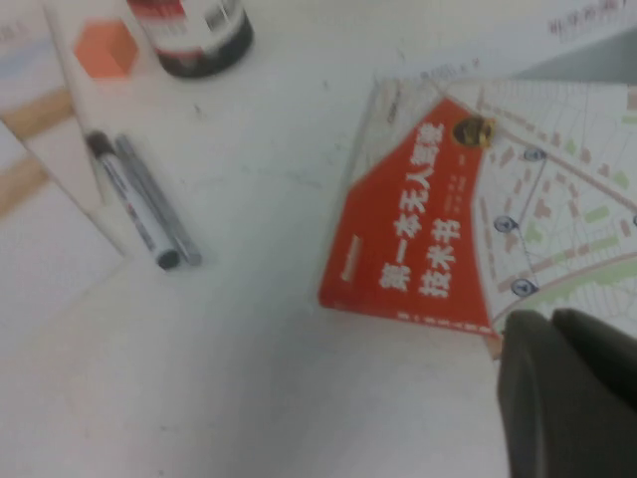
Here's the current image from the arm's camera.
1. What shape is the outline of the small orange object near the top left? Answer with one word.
Hexagon
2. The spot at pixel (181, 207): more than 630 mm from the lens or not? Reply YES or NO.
NO
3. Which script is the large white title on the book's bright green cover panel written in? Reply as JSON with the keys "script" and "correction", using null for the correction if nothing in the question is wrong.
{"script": "Chinese", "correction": "The panel behind the title is red, not bright green."}
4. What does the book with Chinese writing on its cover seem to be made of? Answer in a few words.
Paper or card
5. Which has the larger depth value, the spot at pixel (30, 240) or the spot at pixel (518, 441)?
the spot at pixel (30, 240)
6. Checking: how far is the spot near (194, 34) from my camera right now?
about 468 mm
